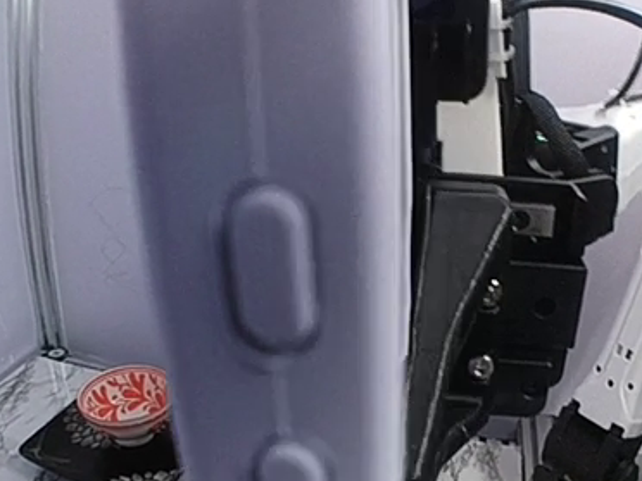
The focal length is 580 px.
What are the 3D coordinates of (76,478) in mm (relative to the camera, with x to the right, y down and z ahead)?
(-259, 242, 537)

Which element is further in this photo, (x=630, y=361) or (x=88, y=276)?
(x=88, y=276)

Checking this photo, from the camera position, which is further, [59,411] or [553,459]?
[59,411]

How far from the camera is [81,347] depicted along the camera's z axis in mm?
882

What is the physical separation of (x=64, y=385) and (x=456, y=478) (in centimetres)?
52.8

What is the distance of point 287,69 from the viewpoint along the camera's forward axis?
0.136 ft

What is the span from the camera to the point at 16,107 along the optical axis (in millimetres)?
758

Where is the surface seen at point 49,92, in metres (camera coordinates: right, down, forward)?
(-0.390, -0.222, 0.766)

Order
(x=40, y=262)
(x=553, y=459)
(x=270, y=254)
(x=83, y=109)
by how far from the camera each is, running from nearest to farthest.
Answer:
(x=270, y=254), (x=553, y=459), (x=83, y=109), (x=40, y=262)

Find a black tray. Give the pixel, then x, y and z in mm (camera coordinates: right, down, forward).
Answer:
[56,442], at (-306, 222, 590)

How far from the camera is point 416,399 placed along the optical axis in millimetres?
124

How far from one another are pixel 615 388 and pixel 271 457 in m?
0.47

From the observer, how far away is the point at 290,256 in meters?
0.04

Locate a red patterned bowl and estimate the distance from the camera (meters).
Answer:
[125,399], 0.647 meters

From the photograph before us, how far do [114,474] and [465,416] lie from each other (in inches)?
20.24

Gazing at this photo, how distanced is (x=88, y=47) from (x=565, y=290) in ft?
2.45

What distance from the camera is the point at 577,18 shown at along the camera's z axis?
0.56 meters

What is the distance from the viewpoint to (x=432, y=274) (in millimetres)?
127

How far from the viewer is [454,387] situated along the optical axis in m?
0.15
